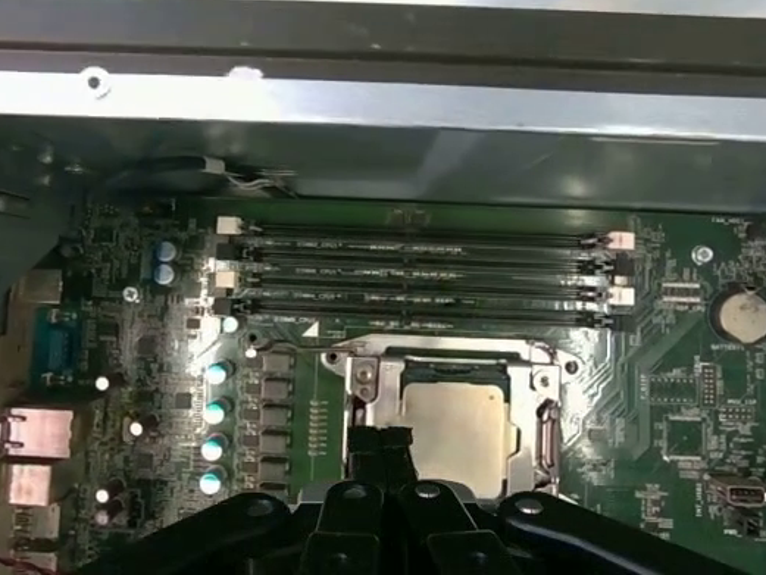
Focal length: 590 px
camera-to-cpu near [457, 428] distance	220 millimeters
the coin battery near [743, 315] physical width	24 millimeters
